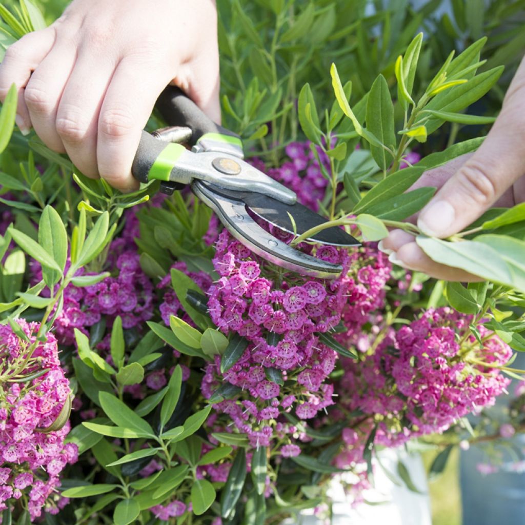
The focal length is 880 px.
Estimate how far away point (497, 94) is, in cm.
76.2
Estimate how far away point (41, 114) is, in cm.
50.3
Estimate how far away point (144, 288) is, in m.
0.577
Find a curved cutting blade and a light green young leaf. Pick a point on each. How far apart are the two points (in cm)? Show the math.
Curved cutting blade: at (261, 236), depth ~ 48.9 cm
Light green young leaf: at (380, 122), depth ~ 51.7 cm
Offset across the image ~ 9.8 cm
Depth offset = 51.7 - 48.9 = 2.8 cm
Total distance = sqrt(offset across the image**2 + depth offset**2) = sqrt(9.8**2 + 2.8**2) = 10.2 cm
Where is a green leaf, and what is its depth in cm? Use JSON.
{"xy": [468, 258], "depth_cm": 41.3}
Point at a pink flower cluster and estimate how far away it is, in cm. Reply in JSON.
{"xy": [420, 381], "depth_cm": 54.7}
